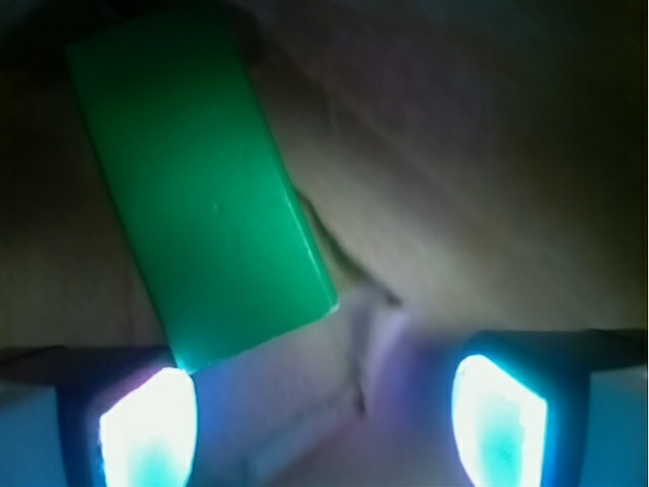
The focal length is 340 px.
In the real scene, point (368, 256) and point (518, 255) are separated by fifty-three millimetres, point to point.
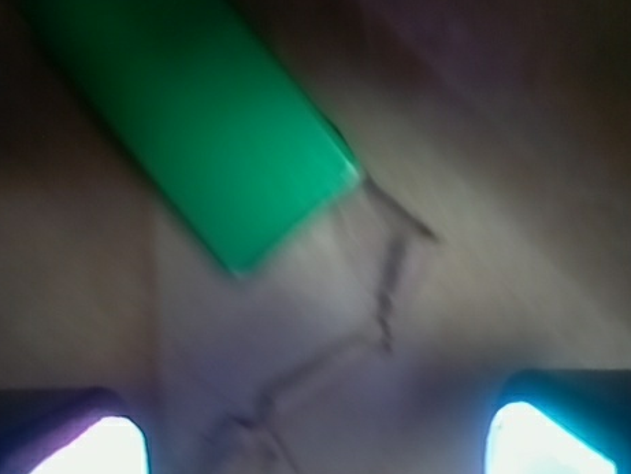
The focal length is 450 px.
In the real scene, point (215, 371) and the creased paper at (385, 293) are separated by forty-one millimetres, point to point.
